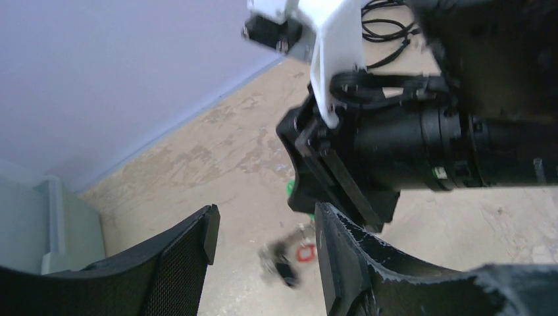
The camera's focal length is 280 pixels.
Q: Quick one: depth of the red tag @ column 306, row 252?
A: 42.0 cm
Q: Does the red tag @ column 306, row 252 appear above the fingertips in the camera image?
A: No
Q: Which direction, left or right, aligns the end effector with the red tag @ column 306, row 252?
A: Right
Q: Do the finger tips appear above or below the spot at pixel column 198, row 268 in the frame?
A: Above
